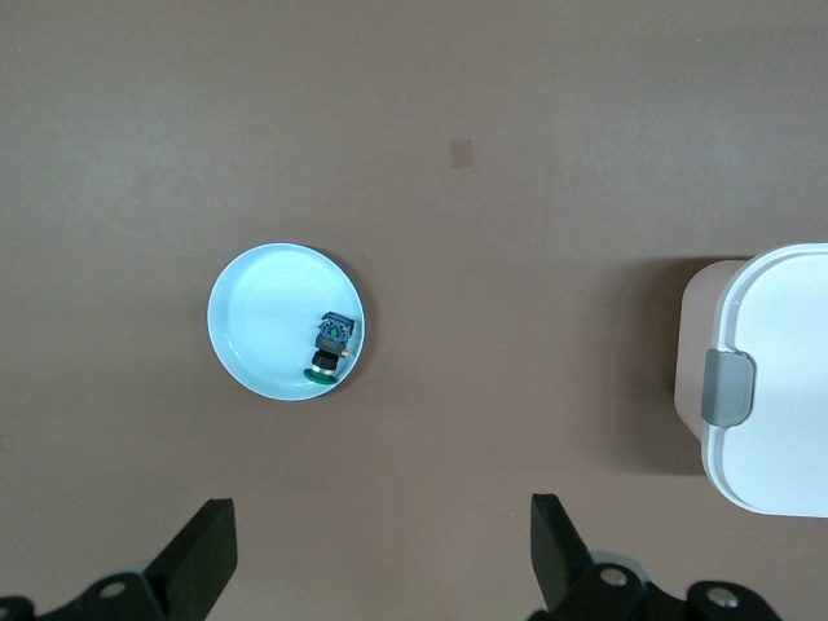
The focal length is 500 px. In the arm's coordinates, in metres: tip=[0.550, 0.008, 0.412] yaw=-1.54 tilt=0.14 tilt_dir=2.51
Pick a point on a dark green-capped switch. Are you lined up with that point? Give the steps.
Dark green-capped switch: at (333, 348)
Going straight down, the gripper lands at: (439, 299)
Offset right in the picture ≈ -0.120 m
Offset up in the picture ≈ -0.051 m
Picture right, in the arm's axes = (cos(yaw), sin(yaw)) = (cos(-1.54), sin(-1.54)) = (0.031, -1.000)
Picture up, in the arm's axes = (-sin(yaw), cos(yaw)) = (1.000, 0.031)
Move = offset right × picture right + offset up × picture up = -0.120 × (0.031, -1.000) + (-0.051) × (1.000, 0.031) = (-0.055, 0.118) m
New position = tip + move = (0.550, 0.008) + (-0.055, 0.118) = (0.495, 0.126) m
Length of the move = √((-0.055)² + 0.118²) = 0.130 m
Lined up (within 0.02 m)? 0.130 ≥ 0.02, so no
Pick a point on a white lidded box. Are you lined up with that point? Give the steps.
White lidded box: at (776, 388)
Going straight down, the gripper lands at: (439, 299)
Offset right in the picture ≈ 0.287 m
Offset up in the picture ≈ -0.053 m
Picture right, in the arm's axes = (cos(yaw), sin(yaw)) = (cos(-1.54), sin(-1.54)) = (0.031, -1.000)
Picture up, in the arm's axes = (-sin(yaw), cos(yaw)) = (1.000, 0.031)
Move = offset right × picture right + offset up × picture up = 0.287 × (0.031, -1.000) + (-0.053) × (1.000, 0.031) = (-0.044, -0.289) m
New position = tip + move = (0.550, 0.008) + (-0.044, -0.289) = (0.506, -0.281) m
Length of the move = √((-0.044)² + (-0.289)²) = 0.292 m
Lined up (within 0.02 m)? 0.292 ≥ 0.02, so no
